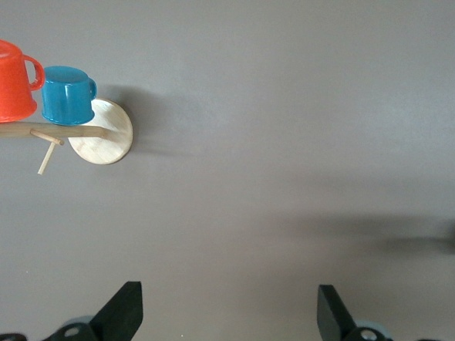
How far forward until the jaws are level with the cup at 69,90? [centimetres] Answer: About 29.9 cm.
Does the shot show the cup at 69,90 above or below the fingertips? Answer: In the shot, the cup at 69,90 is above the fingertips.
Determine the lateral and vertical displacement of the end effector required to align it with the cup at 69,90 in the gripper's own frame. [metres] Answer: It's 0.261 m to the left and 0.184 m up.
